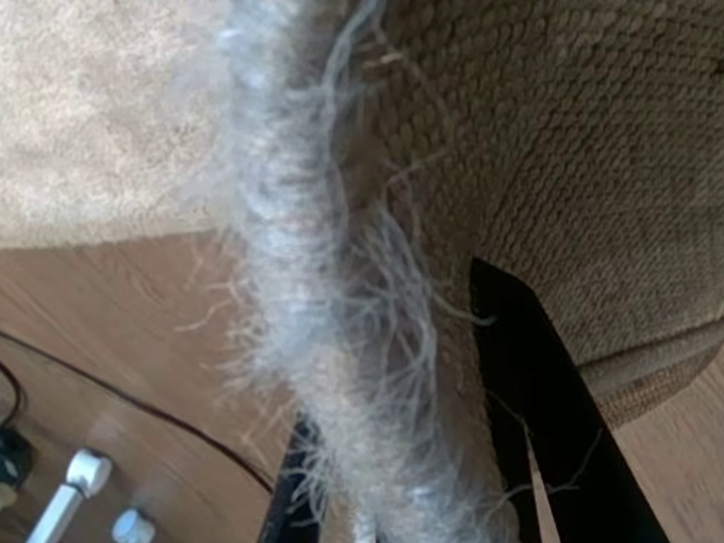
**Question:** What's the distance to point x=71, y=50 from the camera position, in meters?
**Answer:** 0.468 m

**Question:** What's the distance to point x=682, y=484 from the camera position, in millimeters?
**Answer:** 595 mm

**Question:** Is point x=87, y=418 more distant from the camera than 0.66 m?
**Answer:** yes

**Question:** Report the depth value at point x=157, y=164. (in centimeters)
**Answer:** 51.9 cm

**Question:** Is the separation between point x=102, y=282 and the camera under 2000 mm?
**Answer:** yes

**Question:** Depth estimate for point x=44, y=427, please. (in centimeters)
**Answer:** 98.3 cm

